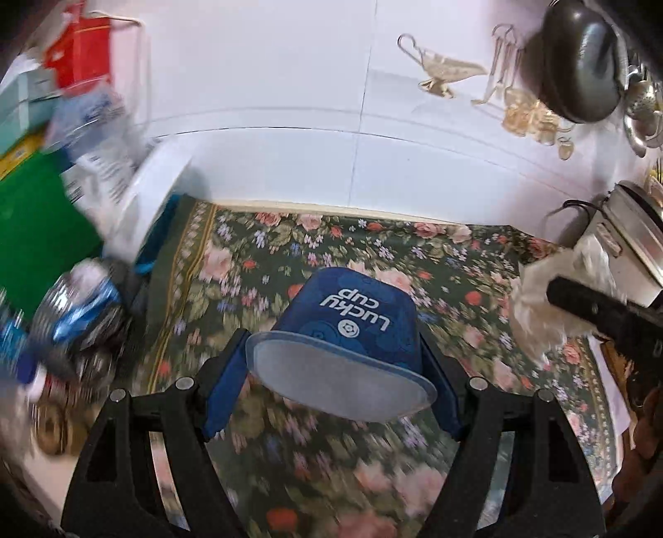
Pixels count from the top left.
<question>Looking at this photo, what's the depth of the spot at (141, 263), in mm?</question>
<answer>254 millimeters</answer>
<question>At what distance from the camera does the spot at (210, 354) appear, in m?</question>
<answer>0.249 meters</answer>
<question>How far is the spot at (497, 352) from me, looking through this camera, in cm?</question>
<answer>27.7 centimeters</answer>
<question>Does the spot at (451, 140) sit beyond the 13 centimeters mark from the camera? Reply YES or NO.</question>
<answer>YES</answer>
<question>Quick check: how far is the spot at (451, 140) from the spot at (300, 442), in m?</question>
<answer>0.416 meters</answer>
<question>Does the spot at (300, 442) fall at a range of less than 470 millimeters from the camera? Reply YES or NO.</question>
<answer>YES</answer>
